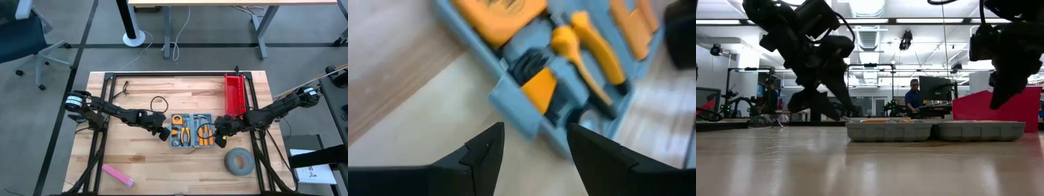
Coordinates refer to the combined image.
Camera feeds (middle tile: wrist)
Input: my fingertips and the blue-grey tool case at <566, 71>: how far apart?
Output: 6.3 centimetres
